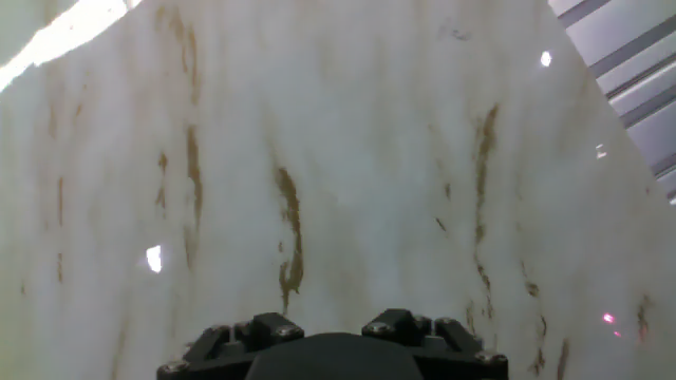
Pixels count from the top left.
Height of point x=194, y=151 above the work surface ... 0 millimetres
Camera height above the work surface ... 341 millimetres
